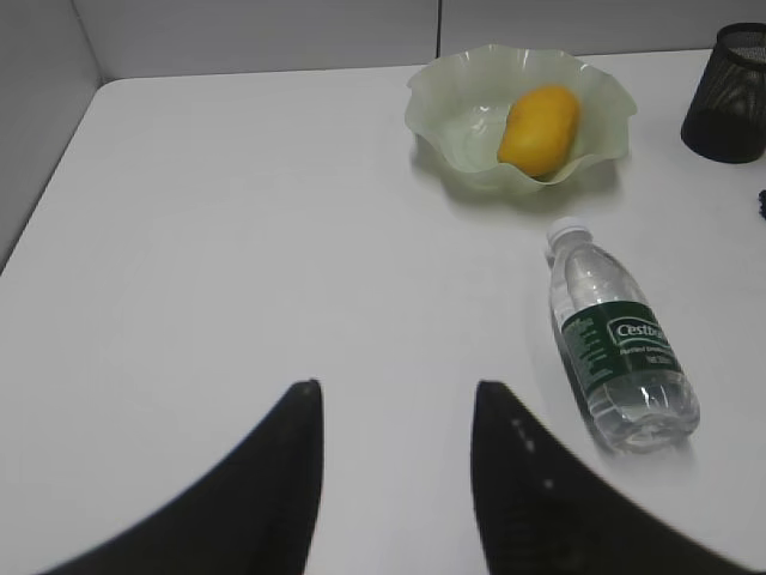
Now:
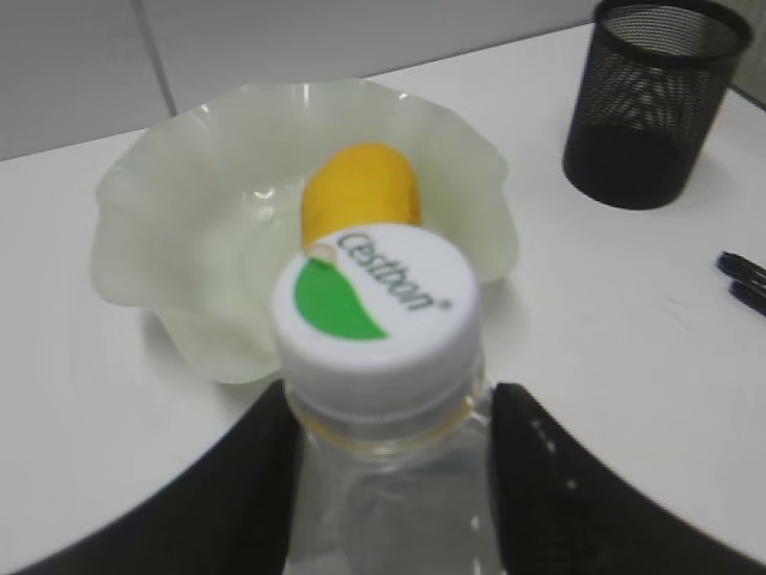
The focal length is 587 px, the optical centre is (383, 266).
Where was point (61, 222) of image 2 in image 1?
[370, 104]
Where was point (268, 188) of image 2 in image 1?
[487, 106]
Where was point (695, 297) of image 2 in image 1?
[735, 208]
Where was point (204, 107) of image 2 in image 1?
[466, 53]
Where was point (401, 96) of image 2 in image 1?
[583, 65]
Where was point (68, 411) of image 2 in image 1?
[374, 184]
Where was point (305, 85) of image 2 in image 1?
[527, 50]
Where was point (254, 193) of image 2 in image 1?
[480, 107]
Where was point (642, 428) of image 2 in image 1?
[672, 254]
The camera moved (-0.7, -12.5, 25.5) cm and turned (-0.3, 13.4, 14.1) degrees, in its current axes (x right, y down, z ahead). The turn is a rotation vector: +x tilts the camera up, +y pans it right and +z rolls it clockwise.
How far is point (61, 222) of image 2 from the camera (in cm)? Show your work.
In image 1: (370, 104)
Lens distortion: small
Without the rotation = (370, 104) rotated by (0.3, -13.4, -14.1) degrees = (189, 120)
Shift in x = 189 - 61 = 128 px
Pixels from centre = 189 - 383 = -194 px
Depth = (focal length * move right - pixels from centre * move ahead) / shift = (587 * (-0.7) - (-194) * 25.5) / 128 = (-410.9 - (-4947)) / 128 = 4536.1 / 128 = 35.4 cm
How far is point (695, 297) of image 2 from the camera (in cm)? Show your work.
In image 1: (735, 208)
Lens distortion: small
Without the rotation = (735, 208) rotated by (0.3, -13.4, -14.1) degrees = (548, 151)
Shift in x = 548 - 695 = -147 px
Pixels from centre = 548 - 383 = 165 px
Depth = (focal length * move right - pixels from centre * move ahead) / shift = (587 * (-0.7) - 165 * 25.5) / (-147) = (-410.9 - 4207.5) / (-147) = -4618.4 / (-147) = 31.4 cm
